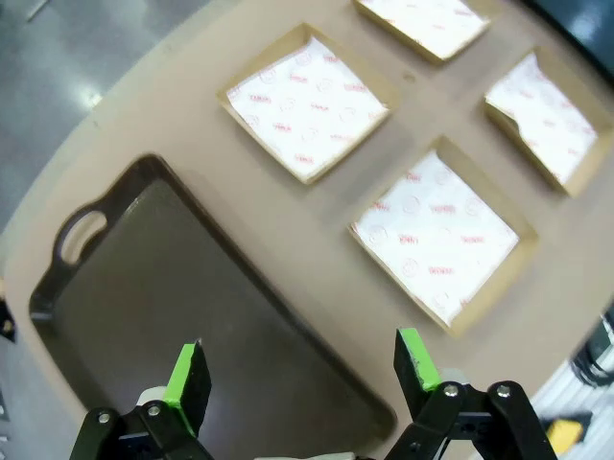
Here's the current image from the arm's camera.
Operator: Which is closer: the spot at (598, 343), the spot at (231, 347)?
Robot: The spot at (231, 347).
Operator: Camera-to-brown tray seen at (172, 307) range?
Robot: 34.3 centimetres.
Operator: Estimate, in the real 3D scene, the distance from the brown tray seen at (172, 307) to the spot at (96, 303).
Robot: 10.9 centimetres.
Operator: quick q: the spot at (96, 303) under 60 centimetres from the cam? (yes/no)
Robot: Yes.
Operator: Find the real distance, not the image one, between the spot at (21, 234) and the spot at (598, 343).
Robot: 90.5 centimetres.
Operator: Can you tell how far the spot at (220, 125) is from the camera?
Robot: 36.2 centimetres.
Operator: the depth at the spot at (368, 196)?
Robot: 33.5 centimetres.
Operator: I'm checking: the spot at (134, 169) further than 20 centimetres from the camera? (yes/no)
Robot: Yes.
